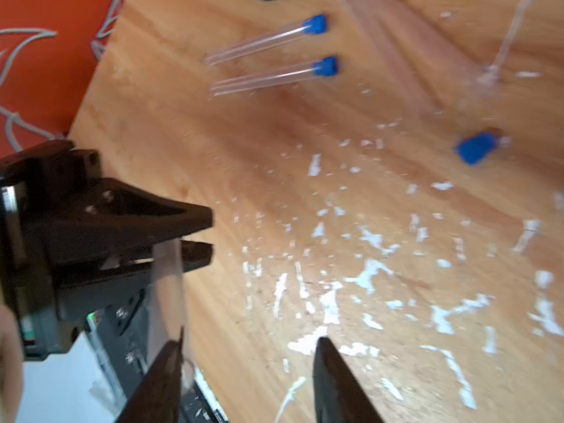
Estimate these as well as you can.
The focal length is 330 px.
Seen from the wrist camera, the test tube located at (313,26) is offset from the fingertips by 5.9 cm right.
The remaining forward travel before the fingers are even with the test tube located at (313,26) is 27.6 cm.
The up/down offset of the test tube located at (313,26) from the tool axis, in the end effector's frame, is 5.8 cm up.
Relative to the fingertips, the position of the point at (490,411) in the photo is lower.
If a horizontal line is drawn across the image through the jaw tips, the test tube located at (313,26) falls above it.
